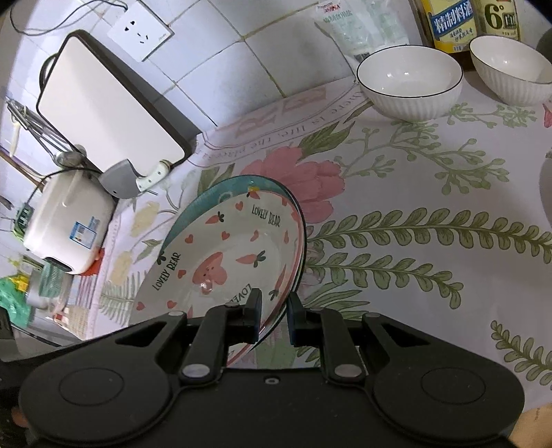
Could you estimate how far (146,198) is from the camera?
501 mm

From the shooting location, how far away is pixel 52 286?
589mm

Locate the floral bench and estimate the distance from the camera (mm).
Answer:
(414,193), 204 mm

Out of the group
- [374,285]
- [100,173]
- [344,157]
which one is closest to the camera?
[374,285]

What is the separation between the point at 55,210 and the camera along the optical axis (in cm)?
44.0

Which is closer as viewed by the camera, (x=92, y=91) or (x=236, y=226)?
(x=236, y=226)

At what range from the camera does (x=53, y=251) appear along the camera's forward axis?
1.489ft

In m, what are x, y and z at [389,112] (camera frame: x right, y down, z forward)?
(0.123, -0.131, 0.223)

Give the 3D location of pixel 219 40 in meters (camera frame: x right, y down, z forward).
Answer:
(-0.079, -0.303, 0.301)

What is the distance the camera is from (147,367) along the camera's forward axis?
5.4 cm

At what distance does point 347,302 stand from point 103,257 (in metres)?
0.57

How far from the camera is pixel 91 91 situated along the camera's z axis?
0.33 metres

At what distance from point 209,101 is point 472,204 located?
0.44 meters

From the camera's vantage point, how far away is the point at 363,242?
0.700 ft

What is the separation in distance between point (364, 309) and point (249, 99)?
0.39 meters

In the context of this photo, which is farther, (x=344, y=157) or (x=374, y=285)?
(x=344, y=157)

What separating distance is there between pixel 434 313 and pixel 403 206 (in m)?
0.10

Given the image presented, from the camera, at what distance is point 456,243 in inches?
6.53
